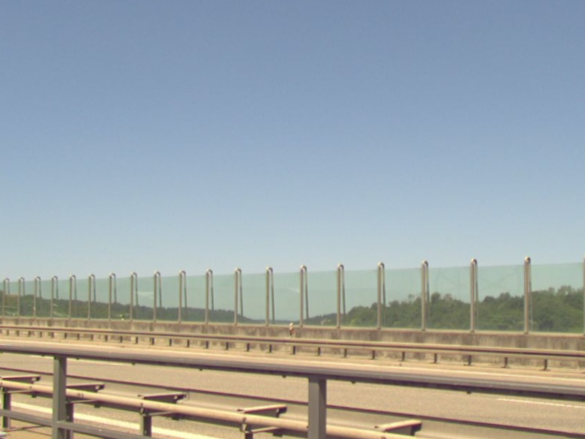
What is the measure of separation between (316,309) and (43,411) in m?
20.1

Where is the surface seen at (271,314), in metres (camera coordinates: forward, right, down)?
(32.29, -0.94, 4.03)

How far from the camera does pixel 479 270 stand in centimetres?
2590

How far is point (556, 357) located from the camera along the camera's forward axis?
22.4 meters

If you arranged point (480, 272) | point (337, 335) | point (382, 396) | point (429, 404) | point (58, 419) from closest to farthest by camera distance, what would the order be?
point (58, 419), point (429, 404), point (382, 396), point (480, 272), point (337, 335)

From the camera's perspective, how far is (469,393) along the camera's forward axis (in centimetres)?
1559

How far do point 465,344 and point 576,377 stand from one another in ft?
16.3

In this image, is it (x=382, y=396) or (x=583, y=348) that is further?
(x=583, y=348)

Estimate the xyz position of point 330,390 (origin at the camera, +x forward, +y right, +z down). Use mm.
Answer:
(15892, 814, 3587)

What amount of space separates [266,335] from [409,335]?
7.41 metres

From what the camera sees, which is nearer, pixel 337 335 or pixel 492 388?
pixel 492 388

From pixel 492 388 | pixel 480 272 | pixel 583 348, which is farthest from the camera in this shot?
pixel 480 272

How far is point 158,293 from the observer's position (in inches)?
1488

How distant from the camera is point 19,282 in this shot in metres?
47.2

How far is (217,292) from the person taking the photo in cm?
3494

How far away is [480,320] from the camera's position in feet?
84.3

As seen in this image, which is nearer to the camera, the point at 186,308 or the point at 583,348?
the point at 583,348

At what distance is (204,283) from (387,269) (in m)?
10.4

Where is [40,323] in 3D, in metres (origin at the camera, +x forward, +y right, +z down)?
(44.92, -15.22, 6.14)

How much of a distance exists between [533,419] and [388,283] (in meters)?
17.2

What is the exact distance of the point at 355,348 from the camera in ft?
90.3

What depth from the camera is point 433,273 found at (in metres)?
27.1

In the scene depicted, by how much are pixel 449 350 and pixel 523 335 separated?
2.43 meters
